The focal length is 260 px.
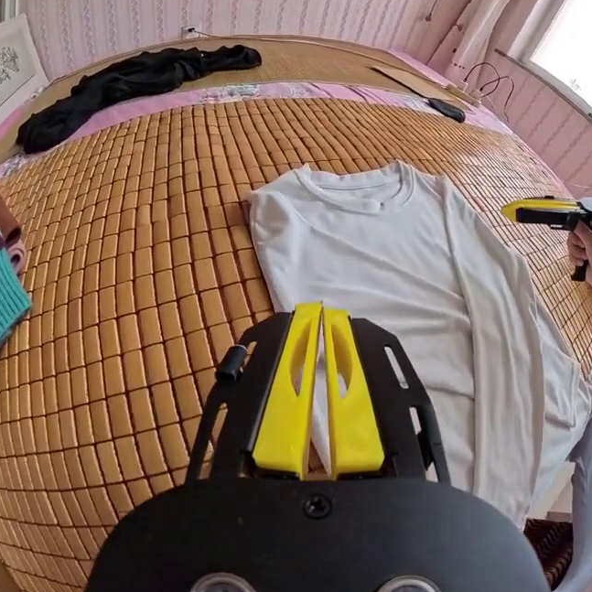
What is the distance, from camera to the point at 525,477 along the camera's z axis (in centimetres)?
18.5

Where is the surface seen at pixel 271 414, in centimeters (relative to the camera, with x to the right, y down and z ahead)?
(-0.8, 3.5, 7.2)

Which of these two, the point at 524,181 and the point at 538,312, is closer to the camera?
the point at 538,312

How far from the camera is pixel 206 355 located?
0.762 ft

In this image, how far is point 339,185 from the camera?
36.4 cm

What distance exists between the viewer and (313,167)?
0.380 m

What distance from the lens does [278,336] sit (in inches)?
3.94

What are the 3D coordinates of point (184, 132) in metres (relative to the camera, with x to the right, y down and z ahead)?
(-0.209, -0.292, 0.392)

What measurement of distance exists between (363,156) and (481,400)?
0.426m

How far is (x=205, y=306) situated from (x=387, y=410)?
221 millimetres

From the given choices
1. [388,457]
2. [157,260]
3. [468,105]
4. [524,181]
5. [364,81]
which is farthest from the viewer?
[468,105]

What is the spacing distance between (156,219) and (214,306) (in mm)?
151

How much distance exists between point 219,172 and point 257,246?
0.155 m

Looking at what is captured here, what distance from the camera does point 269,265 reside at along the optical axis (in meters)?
0.272

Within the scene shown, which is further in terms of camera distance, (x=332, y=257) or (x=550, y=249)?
(x=550, y=249)

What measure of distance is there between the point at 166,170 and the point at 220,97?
0.304 m

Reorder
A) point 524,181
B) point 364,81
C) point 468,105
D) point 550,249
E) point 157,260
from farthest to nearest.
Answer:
point 468,105, point 364,81, point 524,181, point 550,249, point 157,260

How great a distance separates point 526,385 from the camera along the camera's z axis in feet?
0.781

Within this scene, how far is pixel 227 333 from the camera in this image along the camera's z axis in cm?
24.5

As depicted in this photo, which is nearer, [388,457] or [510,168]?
[388,457]

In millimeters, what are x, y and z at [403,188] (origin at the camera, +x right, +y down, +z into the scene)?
(175, -181, 385)

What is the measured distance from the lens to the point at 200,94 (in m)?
0.488

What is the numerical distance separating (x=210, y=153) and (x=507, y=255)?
1.677 feet
